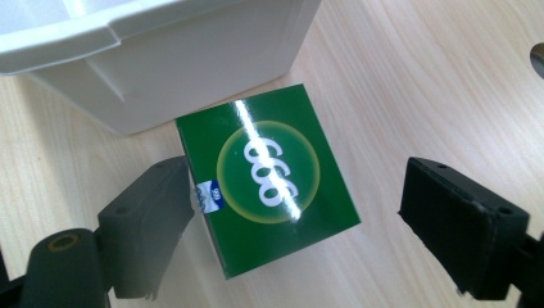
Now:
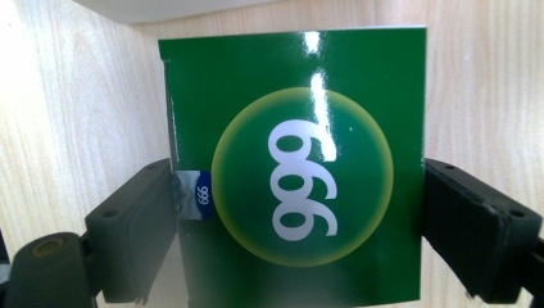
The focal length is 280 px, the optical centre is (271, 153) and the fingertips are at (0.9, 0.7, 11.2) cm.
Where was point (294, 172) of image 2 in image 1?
[263, 166]
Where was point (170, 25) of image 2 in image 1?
[158, 128]
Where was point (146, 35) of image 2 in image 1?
[142, 140]
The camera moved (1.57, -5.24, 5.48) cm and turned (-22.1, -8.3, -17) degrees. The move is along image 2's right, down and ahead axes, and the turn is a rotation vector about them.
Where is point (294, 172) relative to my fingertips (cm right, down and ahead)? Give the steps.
Same point in image 1: (263, 166)
Lens distortion: small
With the camera's turn undone = (263, 166) rotated by (22.1, 8.3, 17) degrees = (318, 59)
Disparity in y = 59 - 172 = -113 px
Pixels from centre = 59 - 153 = -94 px
Depth = (focal length · move down - pixels from centre · move ahead) / disparity = (280 · (-5.24) - (-94) · 5.48) / (-113) = (-1467.2 - (-515.12)) / (-113) = -952.08 / (-113) = 8.4 cm
Right of the camera = (x - centre x) · depth / focal length = (294 - 271) · 8.4 / 280 = 0.7 cm
Down from the camera = (y - centre y) · depth / focal length = (172 - 153) · 8.4 / 280 = 0.6 cm
From the fingertips = (right, down, depth) - fingertips = (0.7, 0.6, 8.4) - (0.9, 0.7, 11.2) = (-0.2, -0.1, -2.8) cm
Between the fingers? maybe
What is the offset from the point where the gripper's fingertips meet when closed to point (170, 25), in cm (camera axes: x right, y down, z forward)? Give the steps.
Same point in image 1: (158, 128)
Lens distortion: small
With the camera's turn undone = (158, 128) rotated by (22.1, 8.3, 17) degrees = (221, -16)
Disparity in x = 221 - 170 = 51 px
Pixels from centre = 221 - 271 = -50 px
Depth = (focal length · move right - pixels from centre · move ahead) / disparity = (280 · 1.57 - (-50) · 5.48) / 51 = (439.6 - (-274)) / 51 = 713.6 / 51 = 14.0 cm
Right of the camera = (x - centre x) · depth / focal length = (170 - 271) · 14.0 / 280 = -5.0 cm
Down from the camera = (y - centre y) · depth / focal length = (25 - 153) · 14.0 / 280 = -6.4 cm
From the fingertips = (right, down, depth) - fingertips = (-5.0, -6.4, 14.0) - (0.9, 0.7, 11.2) = (-5.9, -7.1, 2.8) cm
Between the fingers? no
